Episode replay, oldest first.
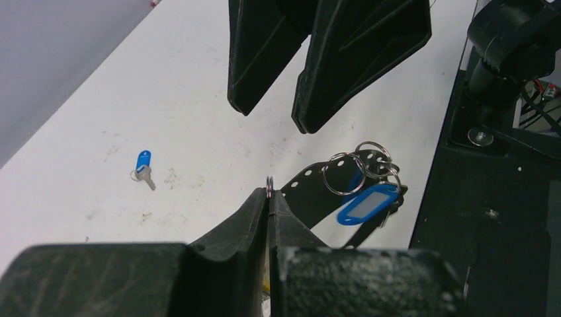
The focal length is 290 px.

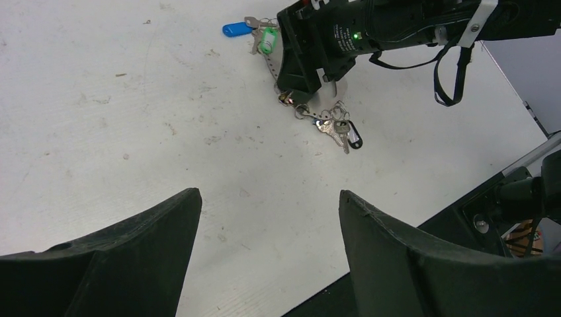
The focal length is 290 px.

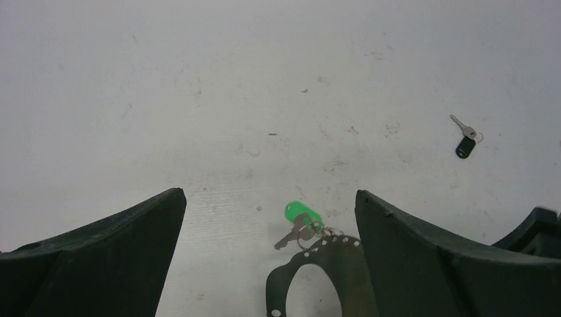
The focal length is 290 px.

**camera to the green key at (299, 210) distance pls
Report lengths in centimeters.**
38.8

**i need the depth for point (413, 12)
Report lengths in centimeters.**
55.0

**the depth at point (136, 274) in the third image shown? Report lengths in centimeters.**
10.1

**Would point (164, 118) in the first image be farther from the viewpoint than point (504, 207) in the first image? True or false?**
true

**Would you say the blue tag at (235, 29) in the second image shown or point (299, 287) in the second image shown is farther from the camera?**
blue tag at (235, 29) in the second image shown

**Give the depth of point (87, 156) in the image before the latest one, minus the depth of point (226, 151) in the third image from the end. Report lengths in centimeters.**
-14.0

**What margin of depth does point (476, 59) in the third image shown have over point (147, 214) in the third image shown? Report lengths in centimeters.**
43.0

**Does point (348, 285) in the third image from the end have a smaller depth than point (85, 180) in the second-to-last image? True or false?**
true

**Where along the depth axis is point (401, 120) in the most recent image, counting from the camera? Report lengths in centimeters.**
46.4

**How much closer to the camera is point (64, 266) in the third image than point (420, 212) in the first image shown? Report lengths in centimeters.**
28.7

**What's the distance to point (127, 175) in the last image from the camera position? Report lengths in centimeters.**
36.7

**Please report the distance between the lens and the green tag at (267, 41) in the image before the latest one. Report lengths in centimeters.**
43.0

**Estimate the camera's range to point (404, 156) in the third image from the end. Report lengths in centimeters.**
39.3

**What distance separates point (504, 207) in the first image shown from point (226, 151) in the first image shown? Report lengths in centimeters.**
37.8

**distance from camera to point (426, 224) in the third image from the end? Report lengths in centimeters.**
34.6

